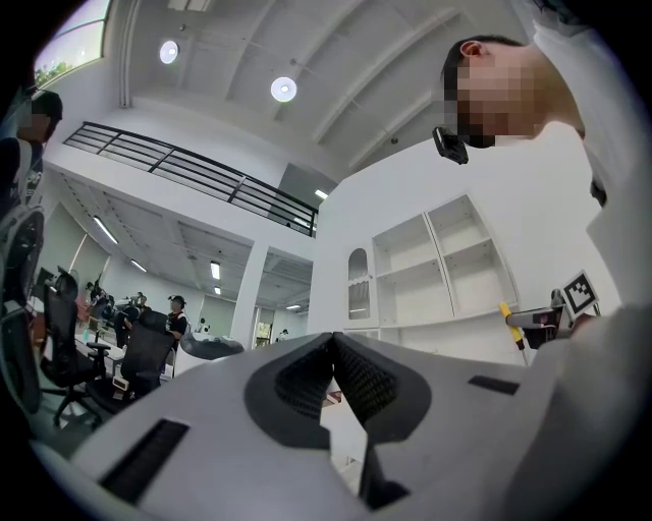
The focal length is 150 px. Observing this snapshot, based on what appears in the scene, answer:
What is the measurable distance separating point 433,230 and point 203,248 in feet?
12.057

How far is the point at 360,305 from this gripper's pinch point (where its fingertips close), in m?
0.929

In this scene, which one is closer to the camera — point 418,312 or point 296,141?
point 418,312

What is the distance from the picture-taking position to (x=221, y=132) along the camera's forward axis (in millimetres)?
2423

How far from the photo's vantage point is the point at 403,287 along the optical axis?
1.043m

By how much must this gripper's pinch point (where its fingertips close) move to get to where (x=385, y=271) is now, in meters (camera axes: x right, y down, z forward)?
(0.400, 0.037, 0.969)

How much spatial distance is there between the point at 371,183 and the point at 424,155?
735mm

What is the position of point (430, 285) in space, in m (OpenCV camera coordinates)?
(0.664, 0.176, 0.902)

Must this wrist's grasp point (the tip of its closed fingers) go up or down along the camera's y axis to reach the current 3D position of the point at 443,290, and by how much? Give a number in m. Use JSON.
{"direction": "down", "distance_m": 0.147}

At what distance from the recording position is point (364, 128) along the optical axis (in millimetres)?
3523

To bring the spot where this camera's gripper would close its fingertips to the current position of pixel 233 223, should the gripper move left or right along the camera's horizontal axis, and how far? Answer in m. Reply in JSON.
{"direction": "left", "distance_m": 1.319}

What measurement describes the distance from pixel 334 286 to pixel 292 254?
88.6cm

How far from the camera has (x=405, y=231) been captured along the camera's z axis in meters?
1.018

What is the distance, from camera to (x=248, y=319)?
5.383ft

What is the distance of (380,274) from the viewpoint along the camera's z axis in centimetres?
95.4

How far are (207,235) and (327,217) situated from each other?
2.137m

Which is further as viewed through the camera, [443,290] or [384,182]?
[384,182]

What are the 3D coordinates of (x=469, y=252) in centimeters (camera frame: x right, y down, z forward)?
(71.9, -3.0, 63.3)

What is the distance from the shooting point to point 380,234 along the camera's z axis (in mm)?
1070

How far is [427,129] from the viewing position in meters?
2.924

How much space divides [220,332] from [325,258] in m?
5.579

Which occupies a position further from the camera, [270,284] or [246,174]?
[270,284]

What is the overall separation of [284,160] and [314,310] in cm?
355.5

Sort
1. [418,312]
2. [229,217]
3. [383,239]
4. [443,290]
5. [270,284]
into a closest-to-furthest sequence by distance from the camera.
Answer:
[443,290], [418,312], [383,239], [229,217], [270,284]

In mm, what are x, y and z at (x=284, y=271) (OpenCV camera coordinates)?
(-972, 272, 3274)

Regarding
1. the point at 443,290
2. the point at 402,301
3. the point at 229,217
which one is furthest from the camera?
the point at 229,217

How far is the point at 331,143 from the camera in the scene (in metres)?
3.993
